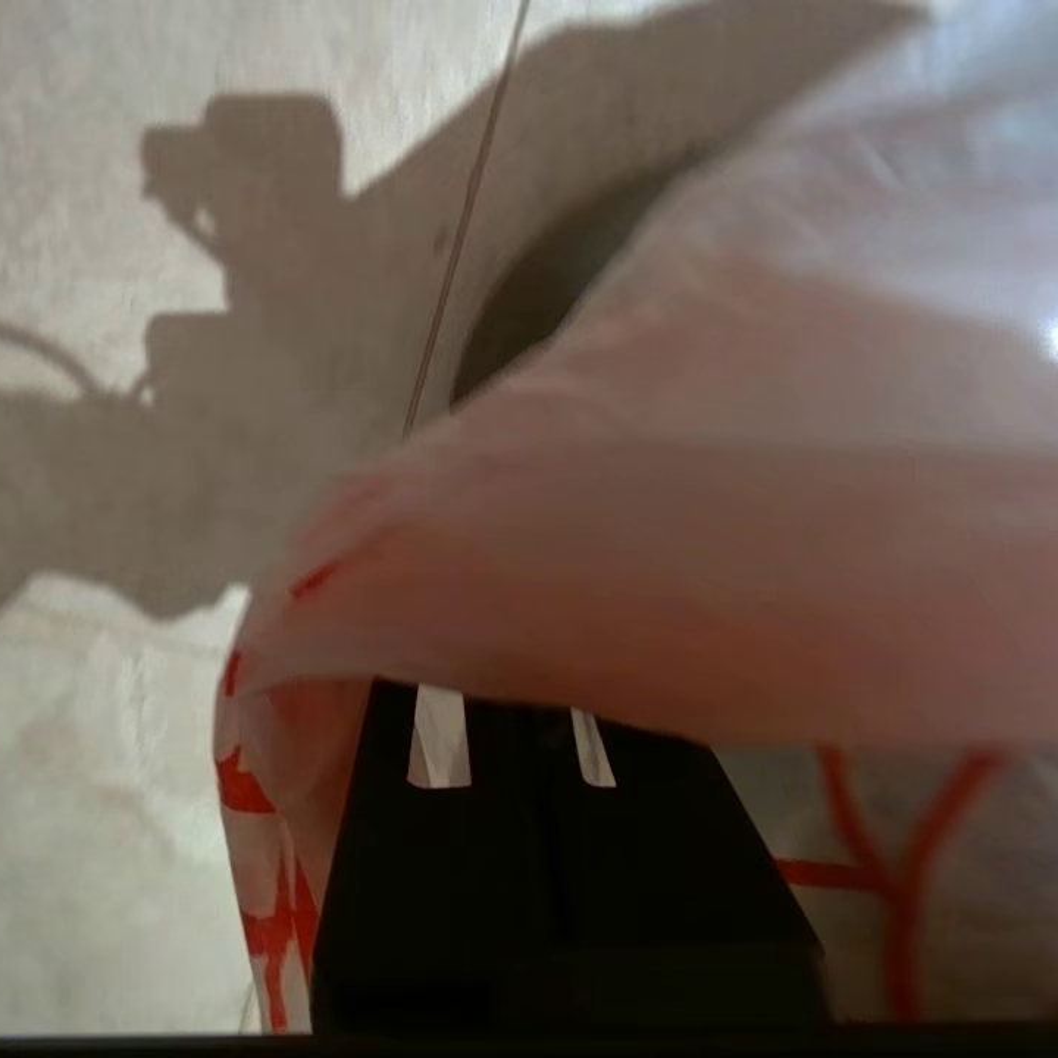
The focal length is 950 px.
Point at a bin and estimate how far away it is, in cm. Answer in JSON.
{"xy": [557, 287], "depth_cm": 37.7}
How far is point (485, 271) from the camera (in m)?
0.376
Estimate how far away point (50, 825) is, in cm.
45.2
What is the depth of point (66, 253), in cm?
38.3
